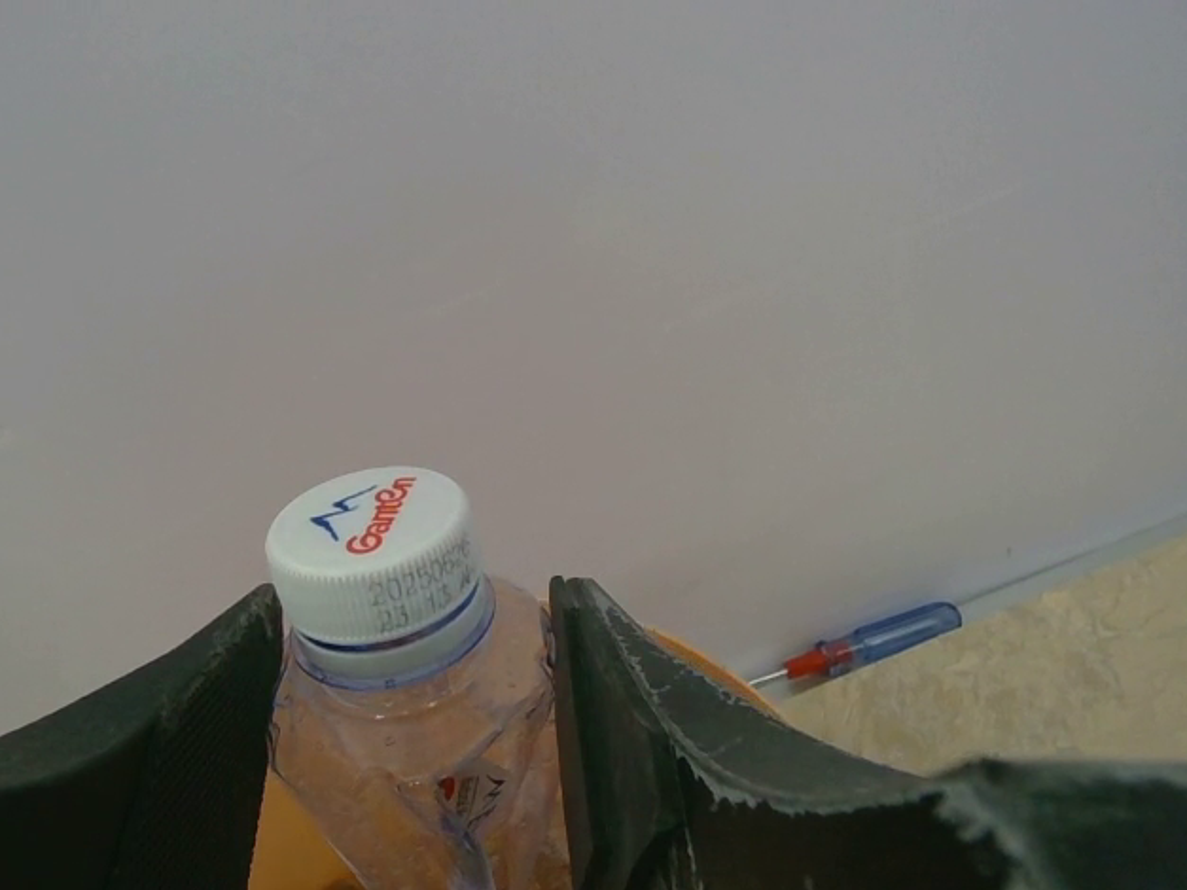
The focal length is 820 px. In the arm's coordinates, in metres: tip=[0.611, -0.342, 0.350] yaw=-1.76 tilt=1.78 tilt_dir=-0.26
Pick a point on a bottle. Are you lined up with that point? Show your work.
Bottle: pixel (413, 739)
Going straight down, the gripper lands at: (430, 595)
Offset right in the image ≈ -0.004 m
Offset up in the image ≈ -0.026 m
Image right, in the arm's axes = (cos(yaw), sin(yaw)) = (cos(-1.76), sin(-1.76)) = (-0.188, -0.982)
Image up, in the arm's axes = (-sin(yaw), cos(yaw)) = (0.982, -0.188)
Move = offset right × image right + offset up × image up = -0.004 × (-0.188, -0.982) + (-0.026) × (0.982, -0.188) = (-0.025, 0.009) m
Target = tip + move = (0.611, -0.342) + (-0.025, 0.009) = (0.586, -0.333) m
Distance to move = √((-0.025)² + 0.009²) = 0.027 m
Lined up (within 0.02 m)? 0.027 ≥ 0.02, so no
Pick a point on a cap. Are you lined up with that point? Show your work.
Cap: pixel (381, 586)
Going straight down, the gripper lands at: (430, 595)
Offset right in the image ≈ 0.000 m
Offset up in the image ≈ -0.018 m
Image right, in the arm's axes = (cos(yaw), sin(yaw)) = (cos(-1.76), sin(-1.76)) = (-0.188, -0.982)
Image up, in the arm's axes = (-sin(yaw), cos(yaw)) = (0.982, -0.188)
Move = offset right × image right + offset up × image up = 0.000 × (-0.188, -0.982) + (-0.018) × (0.982, -0.188) = (-0.018, 0.003) m
Target = tip + move = (0.611, -0.342) + (-0.018, 0.003) = (0.593, -0.339) m
Distance to move = √((-0.018)² + 0.003²) = 0.018 m
Lined up (within 0.02 m)? 0.018 < 0.02, so yes
